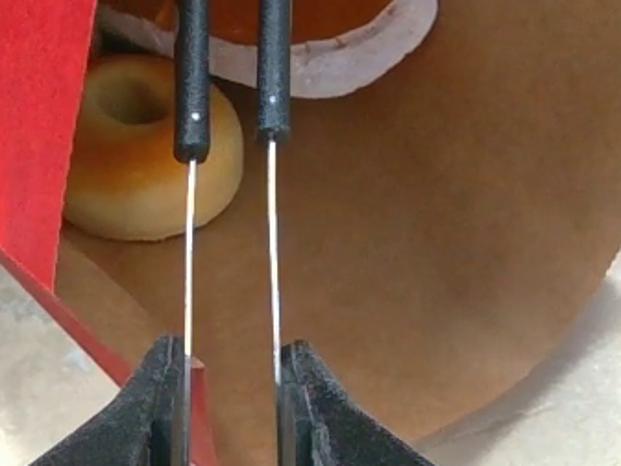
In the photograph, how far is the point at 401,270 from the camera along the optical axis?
282mm

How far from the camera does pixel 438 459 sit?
0.270m

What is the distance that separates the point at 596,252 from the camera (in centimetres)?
26.5

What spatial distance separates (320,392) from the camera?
11.2 cm

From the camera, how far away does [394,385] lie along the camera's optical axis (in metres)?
0.266

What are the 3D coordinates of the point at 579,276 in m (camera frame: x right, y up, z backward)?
(0.087, -0.015, -0.267)

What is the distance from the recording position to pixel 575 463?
0.261m

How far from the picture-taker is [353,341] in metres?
0.274

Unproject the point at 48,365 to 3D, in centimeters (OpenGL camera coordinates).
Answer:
(-10.7, -5.4, -31.7)

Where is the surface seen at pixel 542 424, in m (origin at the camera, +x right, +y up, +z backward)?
(0.076, -0.064, -0.269)

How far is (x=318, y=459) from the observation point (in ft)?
0.293

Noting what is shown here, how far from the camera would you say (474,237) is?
0.281 metres
